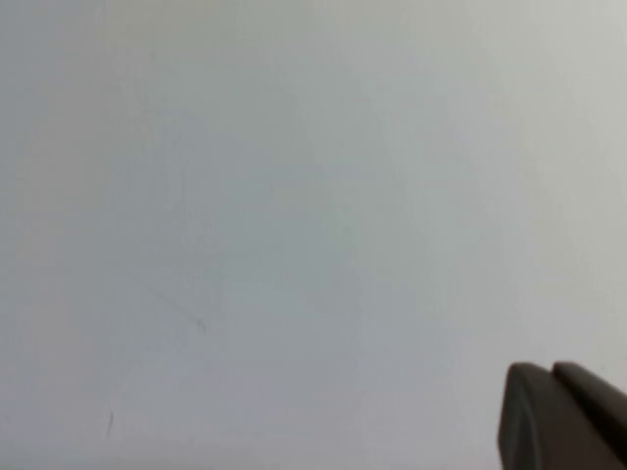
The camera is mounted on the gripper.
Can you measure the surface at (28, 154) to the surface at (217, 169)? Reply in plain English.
The real-world distance between the surface at (28, 154) and the surface at (217, 169) is approximately 17.1 cm.
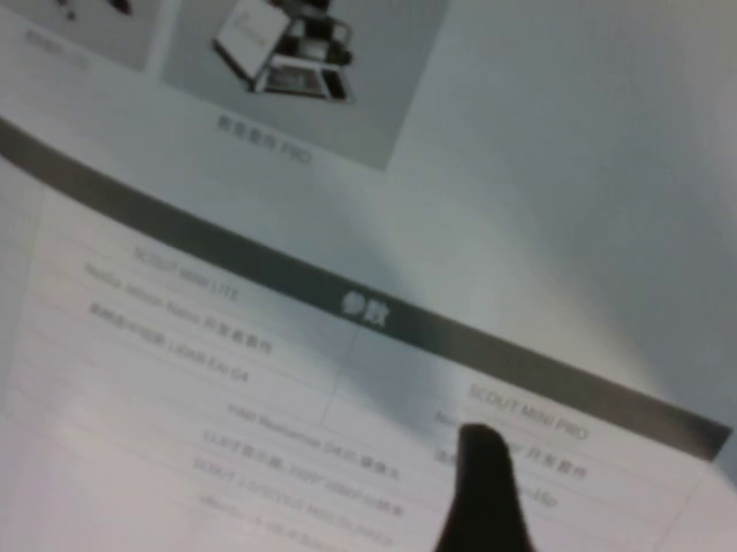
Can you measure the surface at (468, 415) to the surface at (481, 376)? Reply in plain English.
The real-world distance between the surface at (468, 415) and the surface at (481, 376) is approximately 1.0 cm.
